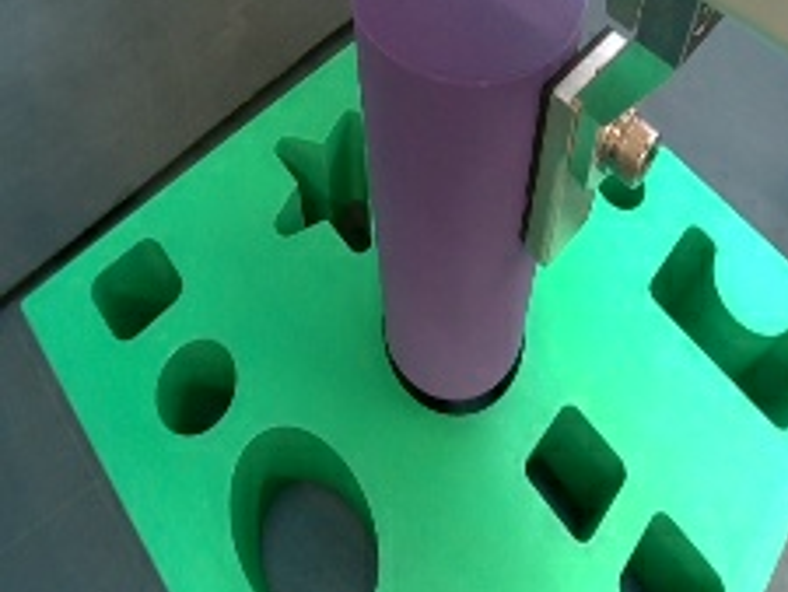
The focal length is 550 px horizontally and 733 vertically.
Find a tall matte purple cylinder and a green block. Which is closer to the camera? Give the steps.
Tall matte purple cylinder: at (464, 12), depth: about 10.8 cm
Green block: at (614, 527), depth: about 17.8 cm
Comparison: 10.8 < 17.8
Answer: tall matte purple cylinder
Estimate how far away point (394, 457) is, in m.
0.182
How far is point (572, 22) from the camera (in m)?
0.107
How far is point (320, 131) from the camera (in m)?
0.237
